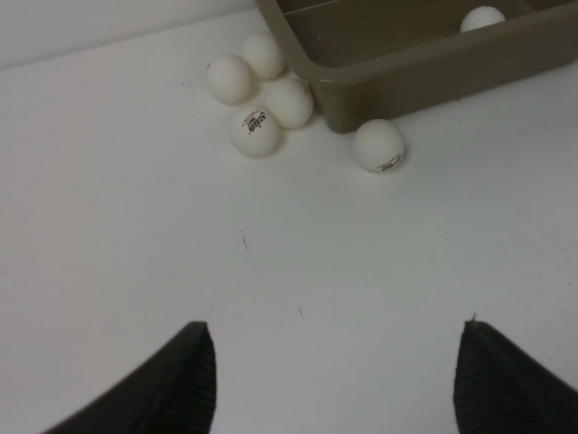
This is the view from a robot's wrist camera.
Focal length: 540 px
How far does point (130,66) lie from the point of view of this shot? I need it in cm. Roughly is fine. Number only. 52
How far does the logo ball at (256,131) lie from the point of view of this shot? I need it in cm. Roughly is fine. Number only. 42
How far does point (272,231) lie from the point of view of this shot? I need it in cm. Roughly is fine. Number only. 41
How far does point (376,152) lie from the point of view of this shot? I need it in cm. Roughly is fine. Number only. 41
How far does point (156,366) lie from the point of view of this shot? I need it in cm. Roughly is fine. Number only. 10
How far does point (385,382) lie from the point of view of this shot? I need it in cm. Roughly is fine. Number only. 34
